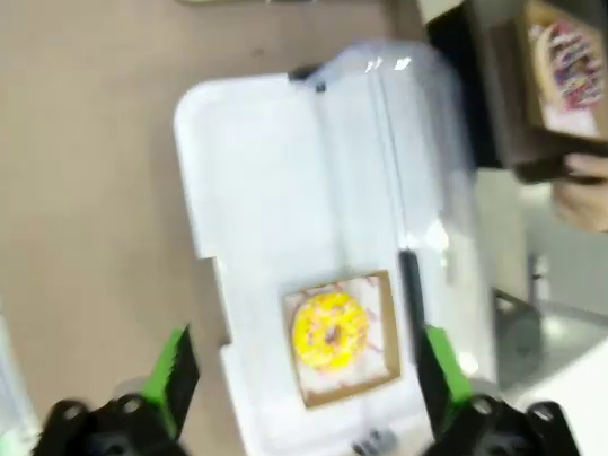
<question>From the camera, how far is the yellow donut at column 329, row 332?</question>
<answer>Approximately 445mm.</answer>
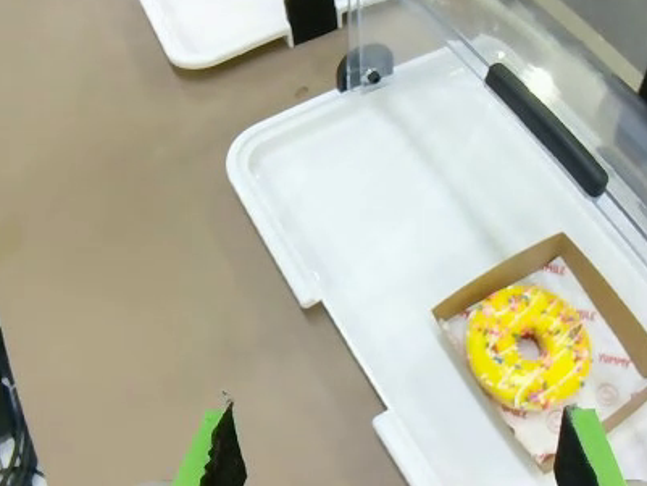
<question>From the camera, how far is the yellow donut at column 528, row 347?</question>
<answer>Approximately 393mm.</answer>
